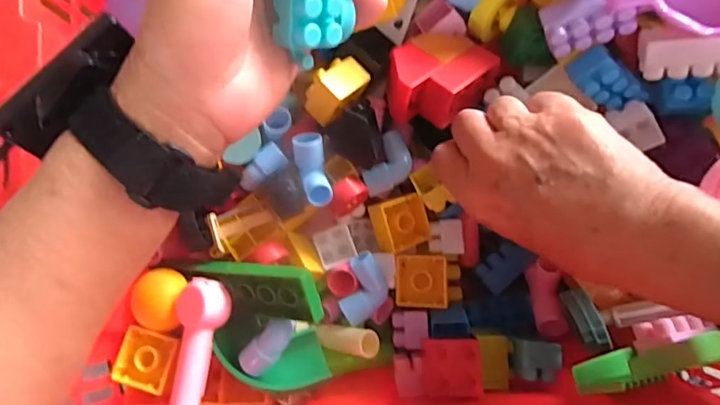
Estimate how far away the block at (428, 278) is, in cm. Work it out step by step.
Edge pixels: (394, 288), (461, 288)
True size ≈ 4.4 cm
Size in the image = 461 - 394 = 67 px
Focal length ≈ 530 px
Distance = focal length · true size / size in the image = 530 · 4.4 / 67 = 34.8 cm
